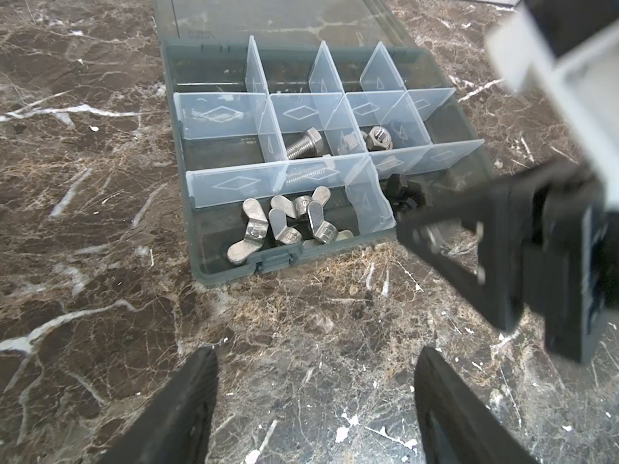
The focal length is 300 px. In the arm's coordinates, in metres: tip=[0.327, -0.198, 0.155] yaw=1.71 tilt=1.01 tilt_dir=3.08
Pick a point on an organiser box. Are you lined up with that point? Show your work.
Organiser box: at (222, 273)
Going straight down, the gripper lands at: (254, 370)
Error right in the picture ~ -0.030 m
Error up in the picture ~ 0.051 m
Picture right, in the arm's axes = (cos(yaw), sin(yaw)) = (cos(1.71), sin(1.71)) = (-0.139, 0.990)
Picture up, in the arm's axes = (-sin(yaw), cos(yaw)) = (-0.990, -0.139)
Move = error right * picture right + error up * picture up = -0.030 * (-0.139, 0.990) + 0.051 * (-0.990, -0.139) = (-0.046, -0.037) m
Goal = tip + move = (0.327, -0.198) + (-0.046, -0.037) = (0.281, -0.235) m
Distance to move = sqrt((-0.046)**2 + (-0.037)**2) = 0.059 m
Lined up (within 0.02 m)? 0.059 >= 0.02, so no
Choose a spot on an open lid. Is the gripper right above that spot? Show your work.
Open lid: at (260, 3)
Going straight down, the gripper lands at: (254, 370)
Error right in the picture ~ -0.028 m
Error up in the picture ~ 0.384 m
Picture right, in the arm's axes = (cos(yaw), sin(yaw)) = (cos(1.71), sin(1.71)) = (-0.139, 0.990)
Picture up, in the arm's axes = (-sin(yaw), cos(yaw)) = (-0.990, -0.139)
Move = error right * picture right + error up * picture up = -0.028 * (-0.139, 0.990) + 0.384 * (-0.990, -0.139) = (-0.376, -0.081) m
Goal = tip + move = (0.327, -0.198) + (-0.376, -0.081) = (-0.049, -0.279) m
Distance to move = sqrt((-0.376)**2 + (-0.081)**2) = 0.385 m
Lined up (within 0.02 m)? 0.385 >= 0.02, so no
